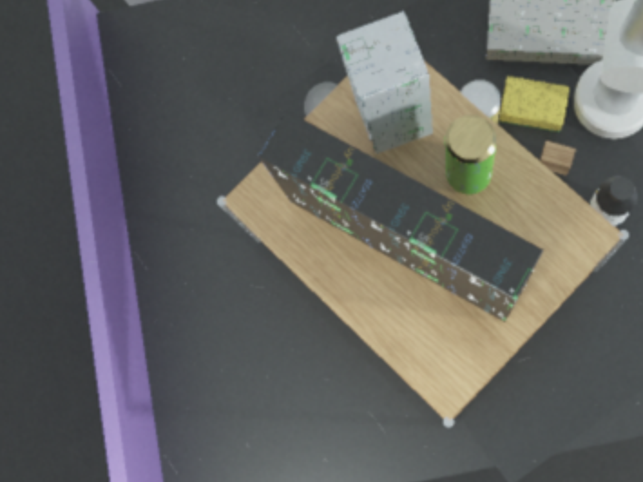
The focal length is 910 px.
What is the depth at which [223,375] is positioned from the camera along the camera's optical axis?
1.272m

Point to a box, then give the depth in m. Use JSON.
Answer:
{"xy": [547, 28], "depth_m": 1.268}

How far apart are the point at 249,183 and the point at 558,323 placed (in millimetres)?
463

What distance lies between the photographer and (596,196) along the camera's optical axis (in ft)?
3.841

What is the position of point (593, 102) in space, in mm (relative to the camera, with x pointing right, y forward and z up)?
(375, 1239, 191)

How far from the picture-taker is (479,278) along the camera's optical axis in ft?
2.777

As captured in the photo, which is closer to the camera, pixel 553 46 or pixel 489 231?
pixel 489 231

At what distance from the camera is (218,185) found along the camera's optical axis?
1.329 m

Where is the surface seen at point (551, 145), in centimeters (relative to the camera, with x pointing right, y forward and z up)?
(31.5, 123.1, 13.0)

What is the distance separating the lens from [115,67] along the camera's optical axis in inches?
54.73

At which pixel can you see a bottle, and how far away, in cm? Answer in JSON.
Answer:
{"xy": [614, 200], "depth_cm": 113.5}

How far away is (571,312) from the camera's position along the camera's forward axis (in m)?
1.220

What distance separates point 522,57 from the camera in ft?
4.223

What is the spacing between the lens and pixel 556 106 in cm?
124.5

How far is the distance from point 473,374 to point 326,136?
322mm

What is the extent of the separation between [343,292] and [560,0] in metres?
0.554

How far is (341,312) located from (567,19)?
1.824 feet
